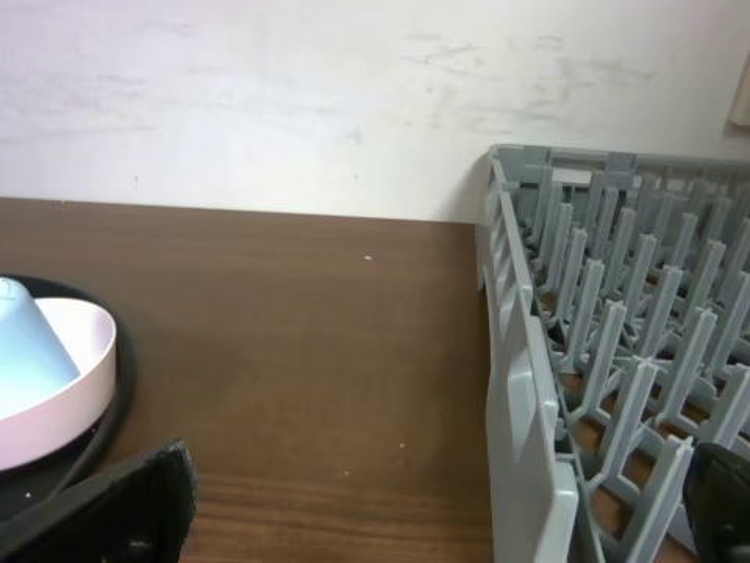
- side offset from the fingertips to the light-blue cup seen at [5, 365]: 22.7cm to the left
- fingers to the light-blue cup seen at [5, 365] forward along the gripper's axis: 14.9cm
